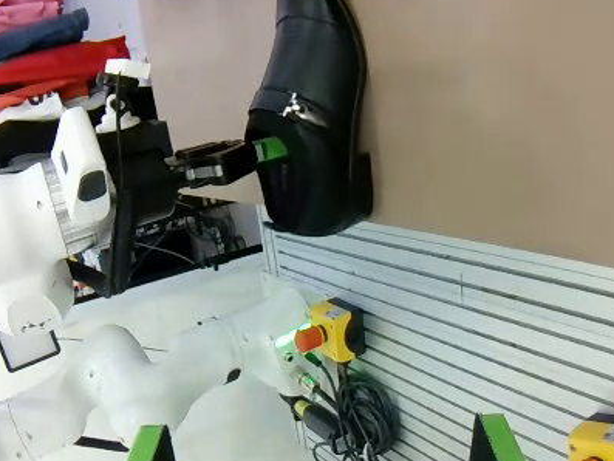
Prompt: Would you say the spot at pixel <276, 447> or the spot at pixel <226, 102> is farther from the camera?
Response: spot at pixel <276, 447>

Prompt: Between the spot at pixel <436, 10> and the spot at pixel <11, 19>, which is nearer the lens?
Response: spot at pixel <436, 10>

Prompt: Is the spot at pixel <410, 433> or is the spot at pixel <568, 194> the farther one from the camera?
Response: spot at pixel <410, 433>

Prompt: distance camera the spot at pixel <563, 175>
In metres, please. Round it.
Response: 0.36

